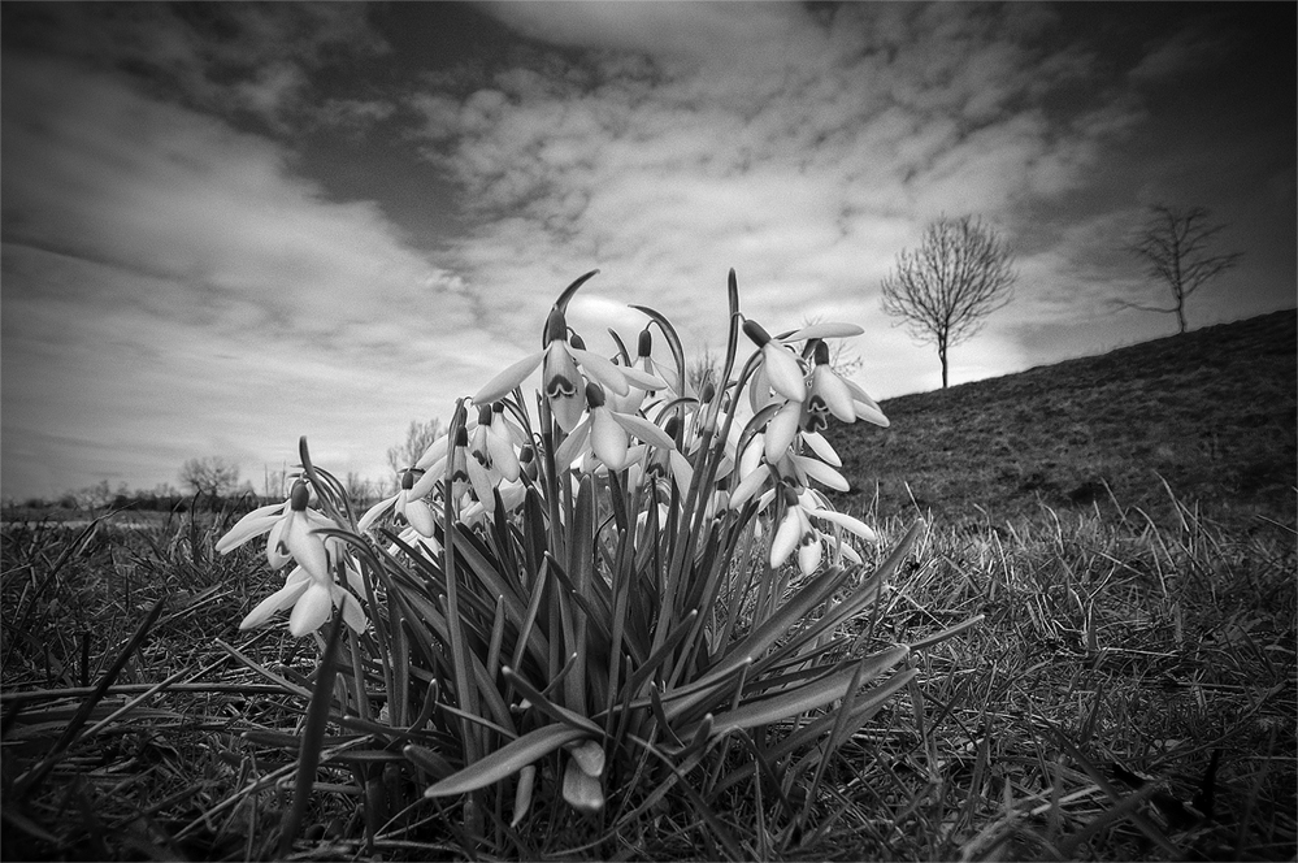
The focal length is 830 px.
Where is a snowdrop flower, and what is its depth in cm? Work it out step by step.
Pixel: (567, 374)
Edges: (478, 390), (665, 382)
Span in the image = √((665 - 478)² + (390 - 382)²) = 187 px
True span ≈ 4.7 cm
Depth = focal length × true span / span in the image = 830 × 4.7 / 187 = 20.9 cm
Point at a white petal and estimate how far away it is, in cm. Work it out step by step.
Pixel: (825, 332)
Edges: (784, 338), (864, 330)
Span in the image = √((864 - 784)² + (338 - 330)²) = 80 px
True span ≈ 2.1 cm
Depth = focal length × true span / span in the image = 830 × 2.1 / 80 = 21.8 cm
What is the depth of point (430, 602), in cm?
24.9
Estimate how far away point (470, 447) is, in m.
0.23
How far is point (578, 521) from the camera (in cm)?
23.6
